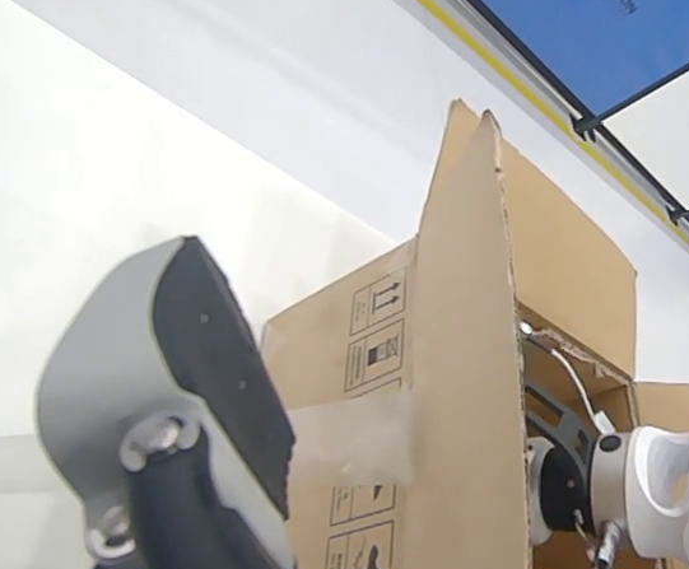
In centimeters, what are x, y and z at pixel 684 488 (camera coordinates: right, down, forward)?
(19.9, 12.5, 33.2)

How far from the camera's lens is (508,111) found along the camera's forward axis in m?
2.640

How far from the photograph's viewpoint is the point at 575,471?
373 mm

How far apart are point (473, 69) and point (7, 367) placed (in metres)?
2.444

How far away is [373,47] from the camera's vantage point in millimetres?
1996

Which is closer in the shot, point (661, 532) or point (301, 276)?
point (661, 532)

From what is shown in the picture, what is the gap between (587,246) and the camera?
0.529 meters

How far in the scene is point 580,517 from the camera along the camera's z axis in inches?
14.88

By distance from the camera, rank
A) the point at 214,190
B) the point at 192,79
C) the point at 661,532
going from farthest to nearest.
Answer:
the point at 192,79
the point at 214,190
the point at 661,532

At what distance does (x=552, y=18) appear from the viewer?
2.580 m

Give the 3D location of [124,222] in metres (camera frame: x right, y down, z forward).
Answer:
(-0.145, -0.043, 0.457)

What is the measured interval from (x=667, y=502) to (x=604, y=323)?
0.219 meters

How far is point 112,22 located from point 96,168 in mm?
1008

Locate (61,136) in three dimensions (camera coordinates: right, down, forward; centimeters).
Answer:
(-18.1, -9.7, 44.9)

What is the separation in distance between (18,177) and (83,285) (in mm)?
75

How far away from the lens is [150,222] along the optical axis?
470 mm

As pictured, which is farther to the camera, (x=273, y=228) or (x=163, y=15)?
(x=163, y=15)

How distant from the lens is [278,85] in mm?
1604

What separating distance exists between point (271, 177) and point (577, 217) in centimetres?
27.4

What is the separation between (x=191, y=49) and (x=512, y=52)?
6.425 ft

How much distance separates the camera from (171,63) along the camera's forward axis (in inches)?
54.35

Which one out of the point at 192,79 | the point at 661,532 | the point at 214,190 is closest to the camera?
the point at 661,532
